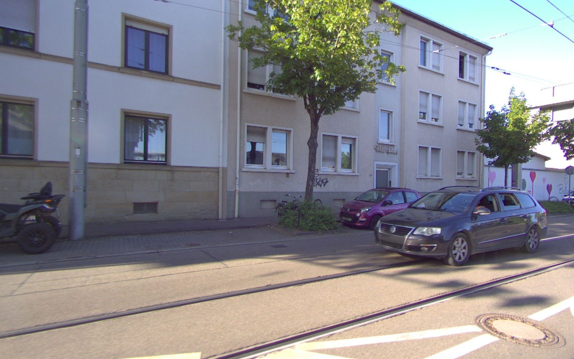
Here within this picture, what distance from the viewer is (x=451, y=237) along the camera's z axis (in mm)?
5786

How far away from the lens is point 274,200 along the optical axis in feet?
42.7

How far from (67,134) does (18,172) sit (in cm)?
258

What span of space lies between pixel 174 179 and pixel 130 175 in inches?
55.0

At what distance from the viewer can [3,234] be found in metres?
6.39

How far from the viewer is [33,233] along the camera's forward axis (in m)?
6.61

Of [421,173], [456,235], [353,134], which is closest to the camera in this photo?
[456,235]

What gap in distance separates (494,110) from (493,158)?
276 cm

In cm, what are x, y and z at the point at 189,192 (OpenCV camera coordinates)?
(-359, 45, 1119)

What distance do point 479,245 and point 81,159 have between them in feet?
31.6

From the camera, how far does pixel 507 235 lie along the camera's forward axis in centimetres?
647

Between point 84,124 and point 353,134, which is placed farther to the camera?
point 353,134

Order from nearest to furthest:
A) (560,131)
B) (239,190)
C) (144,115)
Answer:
(144,115), (239,190), (560,131)

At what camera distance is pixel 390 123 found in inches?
662

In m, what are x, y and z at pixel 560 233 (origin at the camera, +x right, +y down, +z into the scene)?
(8.60, 1.63, 9.36)

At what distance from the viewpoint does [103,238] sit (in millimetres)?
8122

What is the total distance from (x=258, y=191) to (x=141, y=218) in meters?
4.45

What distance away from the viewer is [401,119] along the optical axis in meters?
17.0

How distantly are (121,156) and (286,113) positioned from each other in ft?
21.6

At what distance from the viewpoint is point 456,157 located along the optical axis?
19.7m

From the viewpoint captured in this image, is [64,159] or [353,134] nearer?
[64,159]

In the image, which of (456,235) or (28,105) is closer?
(456,235)

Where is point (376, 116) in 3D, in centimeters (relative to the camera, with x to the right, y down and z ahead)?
(481, -328, 1621)
